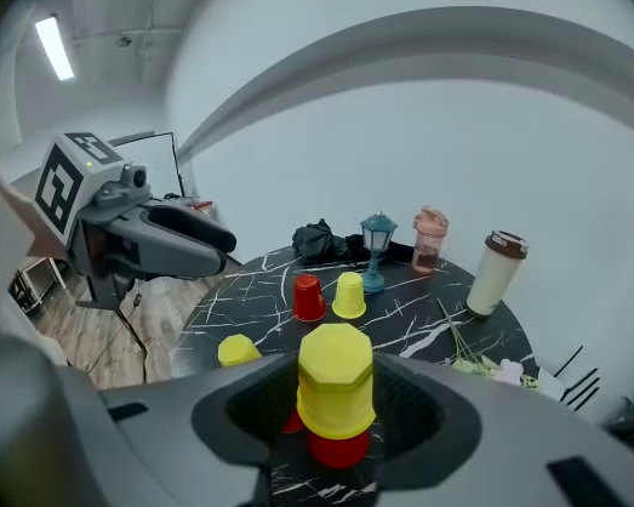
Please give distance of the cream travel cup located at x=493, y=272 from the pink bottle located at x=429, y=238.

Around 20.0 centimeters

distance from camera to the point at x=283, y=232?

Around 122.2 centimeters

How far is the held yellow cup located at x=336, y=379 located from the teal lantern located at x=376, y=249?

Around 32.5 centimeters

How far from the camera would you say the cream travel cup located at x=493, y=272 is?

Around 26.5 centimeters

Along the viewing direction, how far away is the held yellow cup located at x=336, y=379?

Around 9.6 centimeters

